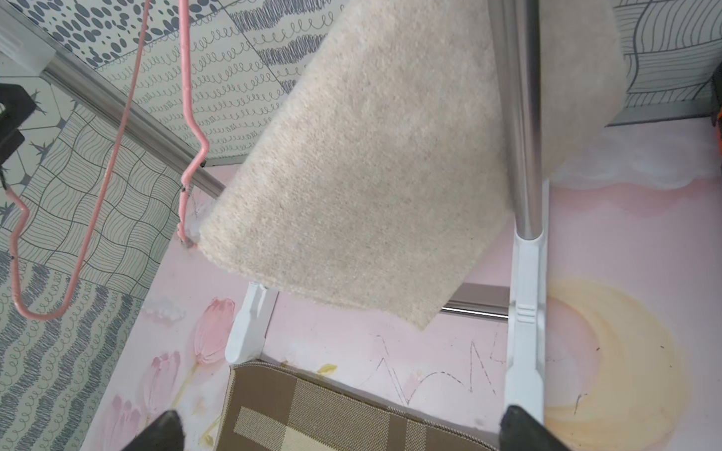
| camera depth of the spot at pixel (256, 427) (mm) | 436 |
| depth reading for the spot at pixel (206, 100) (mm) | 625 |
| measured depth of the spot at pixel (83, 248) (mm) | 550 |
| the spot at pixel (495, 206) range from camera (mm) | 307 |
| lens-to-spot at pixel (654, 117) distance (mm) | 420 |
